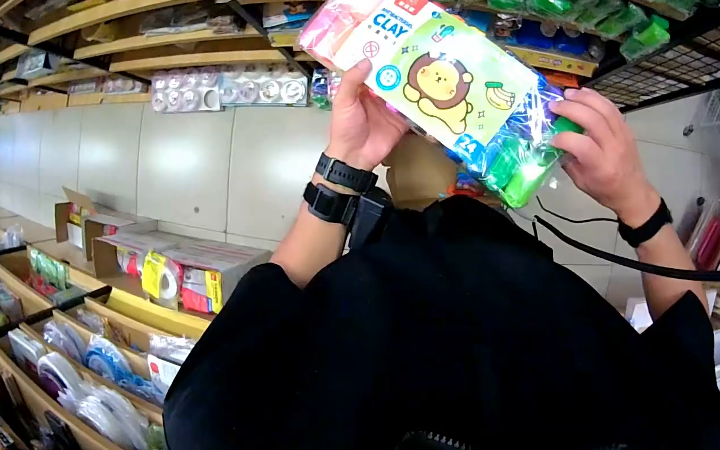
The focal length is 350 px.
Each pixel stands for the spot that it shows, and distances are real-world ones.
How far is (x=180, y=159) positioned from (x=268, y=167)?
519 mm

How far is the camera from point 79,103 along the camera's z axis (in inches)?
62.87

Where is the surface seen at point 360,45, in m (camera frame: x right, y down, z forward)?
(-0.002, -0.188, 0.338)

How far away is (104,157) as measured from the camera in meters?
1.67

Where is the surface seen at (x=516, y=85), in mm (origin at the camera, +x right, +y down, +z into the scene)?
(150, -132, 296)

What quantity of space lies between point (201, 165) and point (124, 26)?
83.7 cm

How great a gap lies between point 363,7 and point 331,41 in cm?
5.2

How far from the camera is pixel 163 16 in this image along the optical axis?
773mm

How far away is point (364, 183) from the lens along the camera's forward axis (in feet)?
1.29

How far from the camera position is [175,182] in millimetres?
1616

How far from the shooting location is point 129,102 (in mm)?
1549

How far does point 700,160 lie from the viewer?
4.666 feet

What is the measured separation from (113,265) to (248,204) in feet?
2.35

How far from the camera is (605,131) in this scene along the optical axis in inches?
10.04

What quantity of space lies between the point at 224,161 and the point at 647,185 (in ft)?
5.35

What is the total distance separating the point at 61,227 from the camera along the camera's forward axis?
5.325ft

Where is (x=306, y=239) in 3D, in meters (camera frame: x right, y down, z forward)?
(-0.061, 0.017, 0.401)

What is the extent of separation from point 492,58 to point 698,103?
7.340 ft
